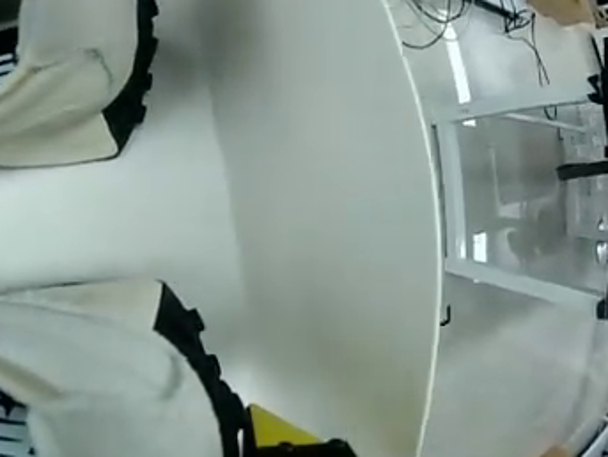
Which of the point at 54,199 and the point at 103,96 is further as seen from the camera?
the point at 54,199

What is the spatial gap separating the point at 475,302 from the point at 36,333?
1.573 meters

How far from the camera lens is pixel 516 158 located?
141.2cm

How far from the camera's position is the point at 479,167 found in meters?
1.311

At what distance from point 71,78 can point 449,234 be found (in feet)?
4.375

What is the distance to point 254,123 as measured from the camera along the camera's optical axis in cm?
15.3

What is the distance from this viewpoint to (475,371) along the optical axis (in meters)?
1.464

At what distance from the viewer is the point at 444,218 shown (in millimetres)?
1295

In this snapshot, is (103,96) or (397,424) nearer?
(397,424)

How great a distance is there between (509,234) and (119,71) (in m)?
1.588

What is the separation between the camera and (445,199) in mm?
1276

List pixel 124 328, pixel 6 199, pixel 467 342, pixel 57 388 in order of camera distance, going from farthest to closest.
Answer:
pixel 467 342 → pixel 6 199 → pixel 124 328 → pixel 57 388

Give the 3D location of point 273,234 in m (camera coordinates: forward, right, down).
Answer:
(0.158, -0.013, 0.003)

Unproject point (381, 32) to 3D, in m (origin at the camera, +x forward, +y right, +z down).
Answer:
(0.076, 0.020, -0.044)

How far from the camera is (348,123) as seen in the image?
0.315 ft

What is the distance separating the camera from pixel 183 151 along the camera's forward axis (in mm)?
189

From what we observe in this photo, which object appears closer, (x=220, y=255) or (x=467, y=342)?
(x=220, y=255)

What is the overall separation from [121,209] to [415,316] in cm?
15.4

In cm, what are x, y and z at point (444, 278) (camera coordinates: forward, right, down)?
(131.5, 52.7, 16.9)

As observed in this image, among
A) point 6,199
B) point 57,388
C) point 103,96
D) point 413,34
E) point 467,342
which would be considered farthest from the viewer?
point 467,342

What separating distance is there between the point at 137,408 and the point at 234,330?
137 mm

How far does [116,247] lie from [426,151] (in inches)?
6.33

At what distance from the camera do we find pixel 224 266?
0.199 m
